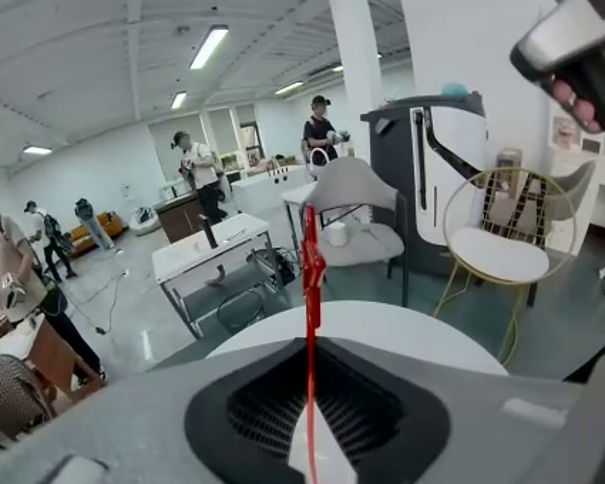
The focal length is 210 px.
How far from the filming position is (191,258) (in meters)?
1.10

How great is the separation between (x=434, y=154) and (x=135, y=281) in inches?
138.75

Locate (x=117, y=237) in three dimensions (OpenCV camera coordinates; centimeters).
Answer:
(-464.8, -8.3, 449.0)

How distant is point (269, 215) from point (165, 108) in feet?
13.86

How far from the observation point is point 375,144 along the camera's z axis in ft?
3.97

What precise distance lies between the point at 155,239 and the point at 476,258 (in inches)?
185.24

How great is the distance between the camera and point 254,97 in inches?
192.17

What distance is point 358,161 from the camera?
3.743 feet

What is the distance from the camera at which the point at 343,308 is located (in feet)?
1.31

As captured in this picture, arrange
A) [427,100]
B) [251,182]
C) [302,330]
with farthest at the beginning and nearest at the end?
[251,182]
[427,100]
[302,330]

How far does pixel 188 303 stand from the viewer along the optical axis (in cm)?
131.9

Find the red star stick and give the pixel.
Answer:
(311,298)

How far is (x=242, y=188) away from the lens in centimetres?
377.4

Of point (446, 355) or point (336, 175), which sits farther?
point (336, 175)

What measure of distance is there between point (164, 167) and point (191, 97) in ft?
6.55

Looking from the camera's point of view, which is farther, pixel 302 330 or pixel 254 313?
pixel 254 313

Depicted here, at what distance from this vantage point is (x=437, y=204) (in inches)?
42.18

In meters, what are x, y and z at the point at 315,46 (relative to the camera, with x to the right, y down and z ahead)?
(0.205, -3.750, 3.214)
